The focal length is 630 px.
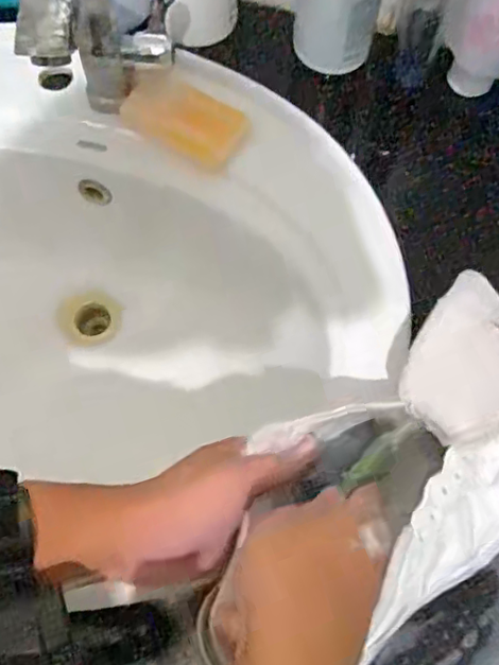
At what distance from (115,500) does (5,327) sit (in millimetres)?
312

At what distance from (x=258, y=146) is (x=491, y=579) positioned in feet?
1.190

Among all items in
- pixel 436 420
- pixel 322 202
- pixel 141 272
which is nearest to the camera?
pixel 436 420

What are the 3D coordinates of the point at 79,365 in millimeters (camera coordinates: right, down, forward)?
(-159, 31, 599)

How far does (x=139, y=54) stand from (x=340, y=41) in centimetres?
16.2

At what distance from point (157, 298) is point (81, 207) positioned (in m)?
0.103

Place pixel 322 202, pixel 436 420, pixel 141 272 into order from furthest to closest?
pixel 141 272 > pixel 322 202 > pixel 436 420

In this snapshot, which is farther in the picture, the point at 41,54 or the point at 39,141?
the point at 39,141

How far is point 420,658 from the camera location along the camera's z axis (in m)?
0.396

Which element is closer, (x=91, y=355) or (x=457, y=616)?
(x=457, y=616)

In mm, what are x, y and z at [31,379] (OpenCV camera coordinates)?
(-202, 44, 593)

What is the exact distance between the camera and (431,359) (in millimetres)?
384

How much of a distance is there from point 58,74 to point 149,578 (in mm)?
425

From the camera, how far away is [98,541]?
32.8 centimetres

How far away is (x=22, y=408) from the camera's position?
1.927 ft

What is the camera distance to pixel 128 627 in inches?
15.85

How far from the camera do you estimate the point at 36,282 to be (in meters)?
0.592

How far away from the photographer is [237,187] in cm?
52.2

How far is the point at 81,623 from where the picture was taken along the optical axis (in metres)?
0.400

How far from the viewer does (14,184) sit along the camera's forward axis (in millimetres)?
549

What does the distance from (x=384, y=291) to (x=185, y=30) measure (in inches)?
11.30

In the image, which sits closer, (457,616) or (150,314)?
(457,616)

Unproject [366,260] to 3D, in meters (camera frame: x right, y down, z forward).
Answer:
(0.089, -0.055, 0.478)
